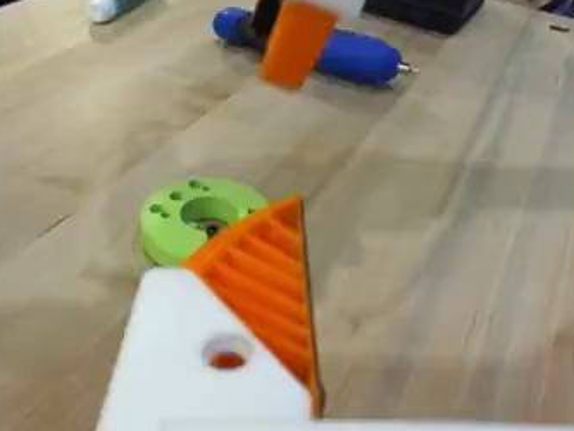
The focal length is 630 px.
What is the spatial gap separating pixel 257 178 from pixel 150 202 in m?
0.099

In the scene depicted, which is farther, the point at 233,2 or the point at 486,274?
the point at 233,2

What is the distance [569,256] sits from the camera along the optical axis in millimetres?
452

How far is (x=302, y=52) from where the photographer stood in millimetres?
302

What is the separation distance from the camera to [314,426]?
10.4cm

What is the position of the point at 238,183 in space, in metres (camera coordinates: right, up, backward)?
(-0.037, 0.025, -0.485)

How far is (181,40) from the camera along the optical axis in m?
0.691

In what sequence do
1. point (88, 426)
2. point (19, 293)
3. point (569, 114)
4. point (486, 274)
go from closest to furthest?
1. point (88, 426)
2. point (19, 293)
3. point (486, 274)
4. point (569, 114)

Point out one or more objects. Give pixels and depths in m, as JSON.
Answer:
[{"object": "holder", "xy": [169, 230], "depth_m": 0.400}]

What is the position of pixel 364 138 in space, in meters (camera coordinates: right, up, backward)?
(0.069, 0.069, -0.557)

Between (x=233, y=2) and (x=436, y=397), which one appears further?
(x=233, y=2)

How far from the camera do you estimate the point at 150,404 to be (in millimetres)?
120

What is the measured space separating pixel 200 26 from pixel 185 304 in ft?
2.091

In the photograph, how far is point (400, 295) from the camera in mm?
403

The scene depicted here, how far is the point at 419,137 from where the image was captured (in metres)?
0.569

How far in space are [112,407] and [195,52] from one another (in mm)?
593

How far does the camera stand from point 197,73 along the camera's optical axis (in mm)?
629

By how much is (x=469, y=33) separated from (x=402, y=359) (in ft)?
1.845
